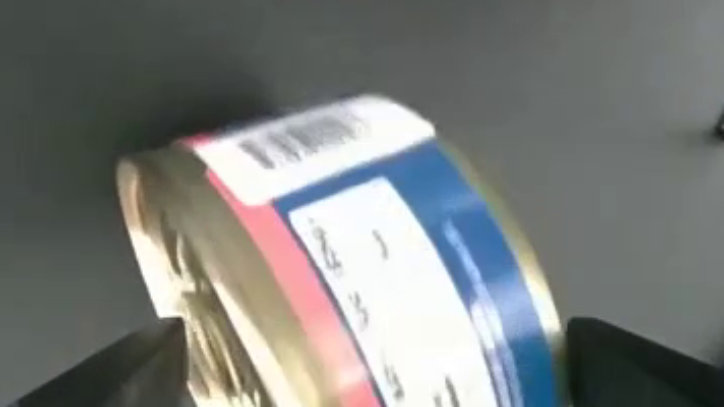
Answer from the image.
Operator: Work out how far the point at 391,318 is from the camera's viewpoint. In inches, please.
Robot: Roughly 3.3 inches.
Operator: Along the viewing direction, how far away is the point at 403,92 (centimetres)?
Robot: Estimated at 16.2 centimetres.
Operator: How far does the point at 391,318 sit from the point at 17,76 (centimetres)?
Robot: About 8.7 centimetres, straight-line.
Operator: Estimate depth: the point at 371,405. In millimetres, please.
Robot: The camera is 81 millimetres from the point at 371,405.
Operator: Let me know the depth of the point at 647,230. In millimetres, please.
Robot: 220 millimetres from the camera.
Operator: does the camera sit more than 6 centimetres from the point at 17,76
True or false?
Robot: true
